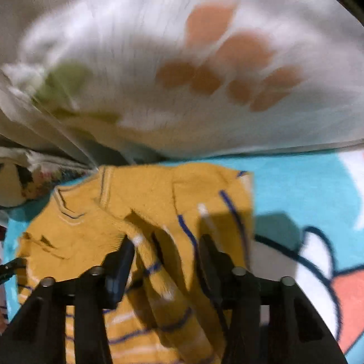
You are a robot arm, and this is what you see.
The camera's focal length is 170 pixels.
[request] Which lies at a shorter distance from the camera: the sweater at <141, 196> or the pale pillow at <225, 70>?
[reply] pale pillow
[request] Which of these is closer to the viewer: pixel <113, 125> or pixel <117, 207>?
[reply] pixel <113, 125>
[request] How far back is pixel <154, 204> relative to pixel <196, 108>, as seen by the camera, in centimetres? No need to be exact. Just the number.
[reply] 6
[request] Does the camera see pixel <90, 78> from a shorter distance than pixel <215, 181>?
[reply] yes
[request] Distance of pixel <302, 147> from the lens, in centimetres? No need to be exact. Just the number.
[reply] 15
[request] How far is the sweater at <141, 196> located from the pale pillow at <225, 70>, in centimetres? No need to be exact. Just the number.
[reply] 15
